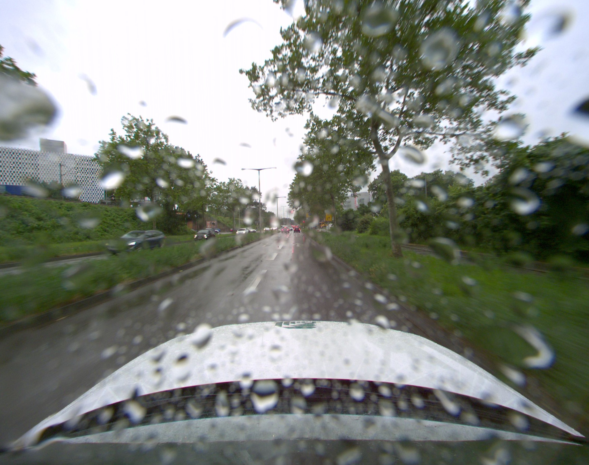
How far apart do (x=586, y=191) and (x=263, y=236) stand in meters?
28.0

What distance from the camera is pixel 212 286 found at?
6.53 metres

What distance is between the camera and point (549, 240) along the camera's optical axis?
33.1 feet

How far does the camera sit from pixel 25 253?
11.8 metres

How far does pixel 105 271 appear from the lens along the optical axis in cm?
587

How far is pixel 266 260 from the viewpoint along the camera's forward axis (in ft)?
37.6

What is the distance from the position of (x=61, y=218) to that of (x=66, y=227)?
1.98 metres

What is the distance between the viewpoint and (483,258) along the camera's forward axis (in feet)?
25.6

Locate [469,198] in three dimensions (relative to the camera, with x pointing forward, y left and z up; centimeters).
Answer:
(1339, -928, 178)

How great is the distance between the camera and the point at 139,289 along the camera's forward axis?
658cm

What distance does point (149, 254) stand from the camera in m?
8.83

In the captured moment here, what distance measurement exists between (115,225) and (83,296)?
40.0 metres

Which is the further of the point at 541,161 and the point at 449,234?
the point at 449,234

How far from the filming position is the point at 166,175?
22.0 m

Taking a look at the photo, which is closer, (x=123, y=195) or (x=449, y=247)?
(x=449, y=247)

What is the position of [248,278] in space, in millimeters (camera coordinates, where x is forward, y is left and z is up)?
(7481, 1396, -1352)

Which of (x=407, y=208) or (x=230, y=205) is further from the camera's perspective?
(x=230, y=205)

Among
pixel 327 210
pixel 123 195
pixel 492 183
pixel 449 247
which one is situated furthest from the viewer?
pixel 123 195

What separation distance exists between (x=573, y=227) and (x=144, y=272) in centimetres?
1484

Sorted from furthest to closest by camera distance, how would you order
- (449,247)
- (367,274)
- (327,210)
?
(327,210), (449,247), (367,274)

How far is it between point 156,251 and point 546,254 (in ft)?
47.9

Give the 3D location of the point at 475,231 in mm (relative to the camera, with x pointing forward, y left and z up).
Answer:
(15170, -10792, 78)

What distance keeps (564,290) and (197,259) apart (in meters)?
11.2
